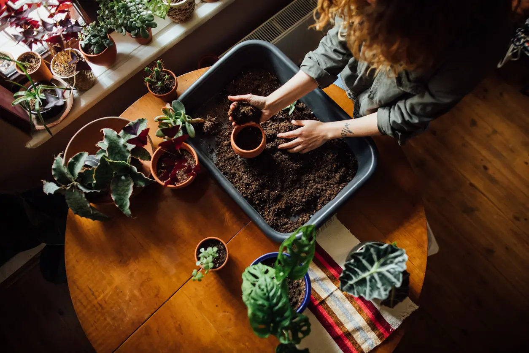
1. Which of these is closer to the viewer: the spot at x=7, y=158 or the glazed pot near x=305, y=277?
glazed pot near x=305, y=277
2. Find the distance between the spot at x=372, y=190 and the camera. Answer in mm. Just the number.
1155
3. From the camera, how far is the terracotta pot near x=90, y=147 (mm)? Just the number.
1189
